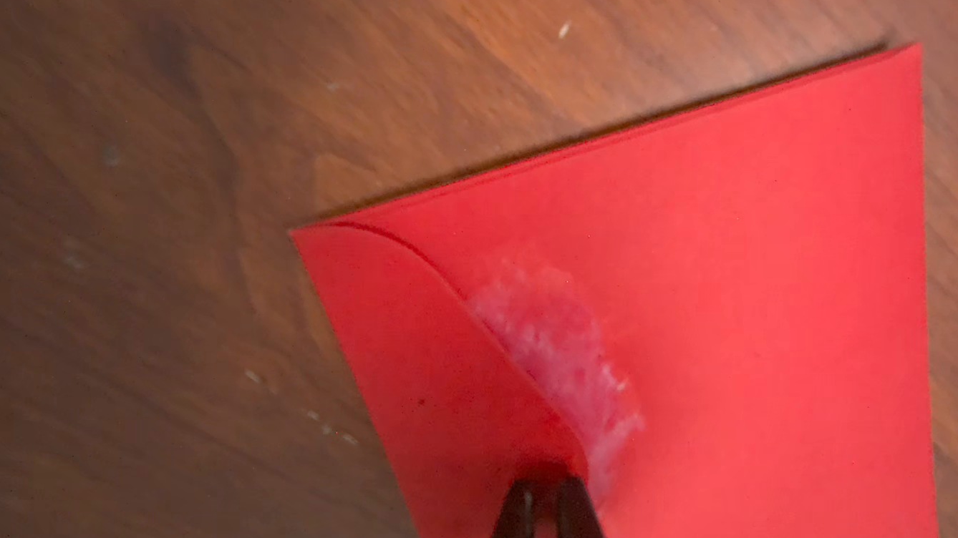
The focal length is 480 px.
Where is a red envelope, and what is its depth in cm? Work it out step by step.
Pixel: (691, 335)
Endpoints: (393, 467), (926, 305)
Apparent size = sqrt((926 - 393)^2 + (467 - 305)^2) = 557 px
Real size: about 10.9 cm
Distance = focal length * real size / apparent size = 480 * 10.9 / 557 = 9.4 cm
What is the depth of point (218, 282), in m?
0.083
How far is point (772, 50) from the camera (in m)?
0.085
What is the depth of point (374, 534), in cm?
9.7
